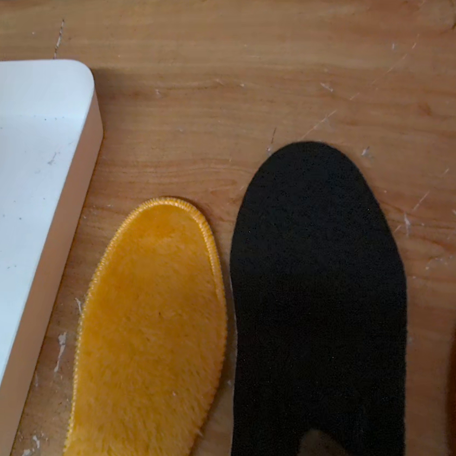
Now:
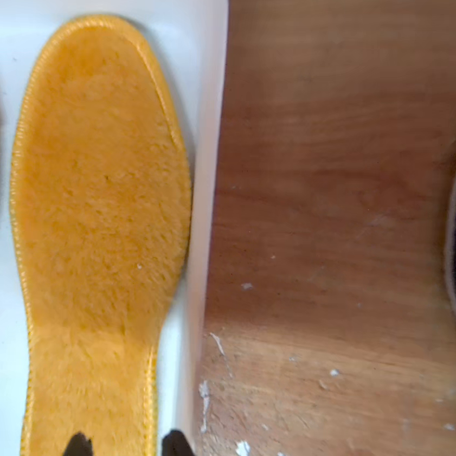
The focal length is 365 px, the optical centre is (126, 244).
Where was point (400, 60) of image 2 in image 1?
[215, 142]
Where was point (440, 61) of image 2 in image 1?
[237, 143]
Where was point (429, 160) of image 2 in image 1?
[227, 197]
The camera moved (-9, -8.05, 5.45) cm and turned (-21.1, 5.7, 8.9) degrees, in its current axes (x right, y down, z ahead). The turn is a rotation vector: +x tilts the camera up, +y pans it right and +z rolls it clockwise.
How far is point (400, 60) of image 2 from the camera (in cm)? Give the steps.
Match in image 1: (215, 142)
Lens distortion: small, but non-square pixels can throw off triangulation
Depth ≈ 14.4 cm
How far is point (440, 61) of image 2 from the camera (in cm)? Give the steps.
Match in image 1: (237, 143)
Lens distortion: small, but non-square pixels can throw off triangulation
Depth ≈ 14.2 cm
